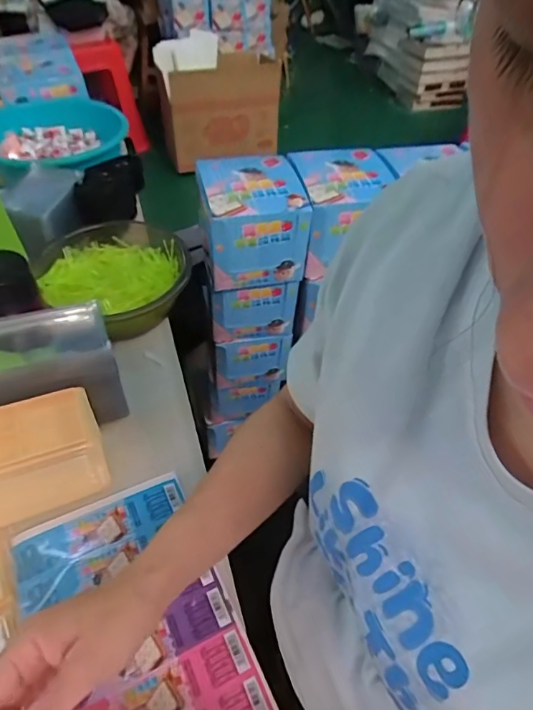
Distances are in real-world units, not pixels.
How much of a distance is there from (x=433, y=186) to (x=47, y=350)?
1.537 feet

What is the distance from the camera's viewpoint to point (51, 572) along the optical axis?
452 millimetres

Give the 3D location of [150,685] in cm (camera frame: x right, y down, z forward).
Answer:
(-9.9, 28.1, 39.9)

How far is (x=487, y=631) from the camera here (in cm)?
22.8

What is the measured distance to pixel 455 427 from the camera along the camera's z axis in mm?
248

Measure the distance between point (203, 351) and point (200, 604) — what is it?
75.2cm

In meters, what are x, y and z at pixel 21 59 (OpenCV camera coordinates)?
(-0.649, -0.782, 1.243)

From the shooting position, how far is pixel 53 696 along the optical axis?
0.277 meters

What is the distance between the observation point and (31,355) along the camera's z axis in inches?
21.77

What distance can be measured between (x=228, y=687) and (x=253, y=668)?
0.026m

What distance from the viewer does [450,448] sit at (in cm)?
25.2

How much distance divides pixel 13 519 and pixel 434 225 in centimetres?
48.2

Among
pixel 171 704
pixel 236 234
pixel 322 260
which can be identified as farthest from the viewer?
pixel 322 260

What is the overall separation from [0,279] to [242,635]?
430 millimetres

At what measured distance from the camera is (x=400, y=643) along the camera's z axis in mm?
260

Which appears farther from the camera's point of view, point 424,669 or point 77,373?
point 77,373

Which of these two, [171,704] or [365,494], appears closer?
[365,494]

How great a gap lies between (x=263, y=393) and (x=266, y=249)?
370 mm

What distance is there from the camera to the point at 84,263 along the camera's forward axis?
28.33 inches

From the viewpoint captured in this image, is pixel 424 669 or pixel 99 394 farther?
pixel 99 394

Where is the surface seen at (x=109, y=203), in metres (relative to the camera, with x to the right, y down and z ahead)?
(-0.289, -0.279, 0.867)

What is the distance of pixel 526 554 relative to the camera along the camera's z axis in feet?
0.731

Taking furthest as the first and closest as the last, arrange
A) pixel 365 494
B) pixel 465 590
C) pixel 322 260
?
pixel 322 260 > pixel 365 494 > pixel 465 590
